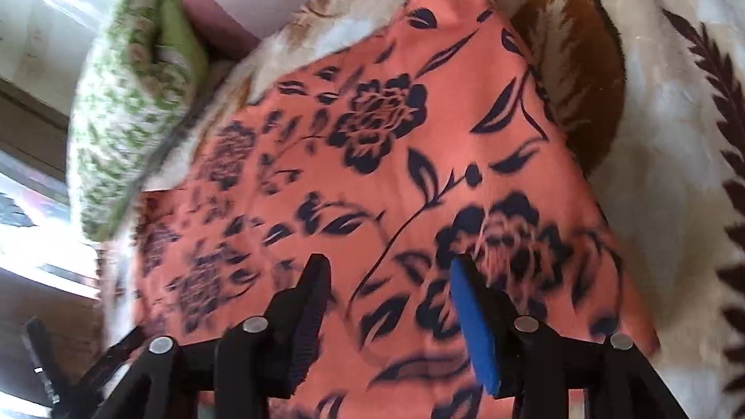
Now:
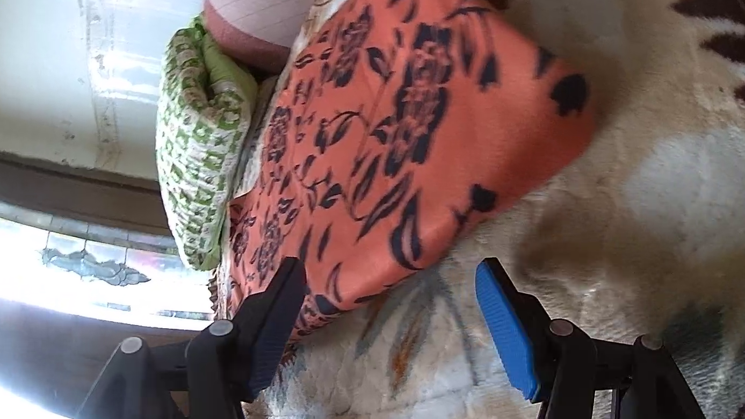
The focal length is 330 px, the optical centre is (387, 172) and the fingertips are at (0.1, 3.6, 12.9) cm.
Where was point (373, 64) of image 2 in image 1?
[414, 172]
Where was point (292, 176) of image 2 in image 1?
[246, 225]
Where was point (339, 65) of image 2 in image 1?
[346, 130]
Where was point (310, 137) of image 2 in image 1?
[289, 200]
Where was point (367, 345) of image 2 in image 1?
out of view
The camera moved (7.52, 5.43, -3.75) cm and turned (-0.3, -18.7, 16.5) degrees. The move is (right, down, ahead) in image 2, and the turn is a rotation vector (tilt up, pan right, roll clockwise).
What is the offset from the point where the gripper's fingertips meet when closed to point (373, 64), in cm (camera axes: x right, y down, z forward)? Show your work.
In image 1: (414, 172)
Lens distortion: small
With the camera's turn undone = (414, 172) rotated by (0.3, 18.7, -16.5) degrees = (527, 145)
Parallax in x = 527 - 373 = 154 px
Pixels from centre = 527 - 387 = 140 px
Depth = (focal length · move right - pixels from centre · move ahead) / parallax = (330 · 7.52 - 140 · (-3.75)) / 154 = (2481.6 - (-525)) / 154 = 3006.6 / 154 = 19.5 cm
Right of the camera ≈ -0.8 cm
Down from the camera ≈ -6.7 cm
From the fingertips = (right, down, depth) - fingertips = (-0.8, -6.7, 19.5) - (0.1, 3.6, 12.9) = (-0.9, -10.3, 6.6) cm
If I closed now, would that point be between the fingertips? no
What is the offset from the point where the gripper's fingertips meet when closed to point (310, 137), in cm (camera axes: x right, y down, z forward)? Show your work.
In image 1: (289, 200)
Lens distortion: small
With the camera's turn undone = (289, 200) rotated by (0.3, 18.7, -16.5) degrees = (409, 208)
Parallax in x = 409 - 310 = 99 px
Pixels from centre = 409 - 387 = 22 px
Depth = (focal length · move right - pixels from centre · move ahead) / parallax = (330 · 7.52 - 22 · (-3.75)) / 99 = (2481.6 - (-82.5)) / 99 = 2564.1 / 99 = 25.9 cm
Right of the camera ≈ -6.2 cm
Down from the camera ≈ -2.9 cm
From the fingertips = (right, down, depth) - fingertips = (-6.2, -2.9, 25.9) - (0.1, 3.6, 12.9) = (-6.3, -6.5, 13.0) cm
If I closed now, would that point be between the fingertips? no
